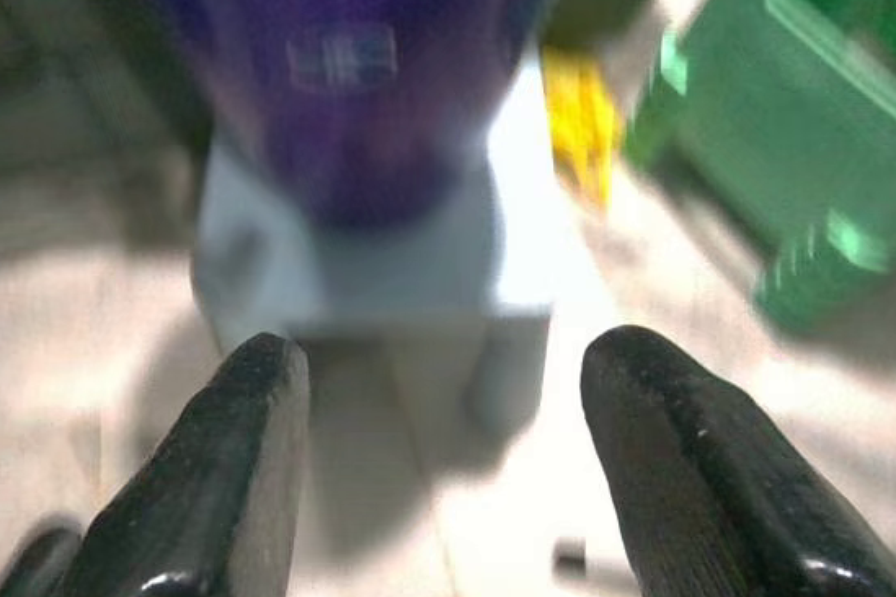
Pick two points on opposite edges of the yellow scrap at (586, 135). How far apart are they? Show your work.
Physical size ≈ 21.1 cm
Edges: (577, 55), (596, 209)
Size in pixels = √((596 - 577)² + (209 - 55)²) = 155 px
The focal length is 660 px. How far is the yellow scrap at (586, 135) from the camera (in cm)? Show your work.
Depth = focal length × physical size / size in pixels = 660 × 21.1 / 155 = 89.8 cm
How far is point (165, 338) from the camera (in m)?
0.82
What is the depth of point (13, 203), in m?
0.85
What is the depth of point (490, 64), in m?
0.35
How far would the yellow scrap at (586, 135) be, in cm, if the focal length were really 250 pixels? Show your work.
Depth = focal length × physical size / size in pixels = 250 × 21.1 / 155 = 34.0 cm
